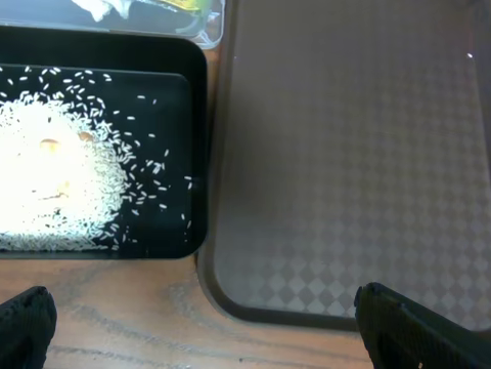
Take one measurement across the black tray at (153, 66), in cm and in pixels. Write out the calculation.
Physical span ≈ 19.1 cm
Edges: (39, 29), (39, 257)
Span in pixels = 257 − 29 = 228 px
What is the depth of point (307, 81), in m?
0.336
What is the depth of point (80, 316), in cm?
26.3
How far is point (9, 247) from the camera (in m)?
0.265
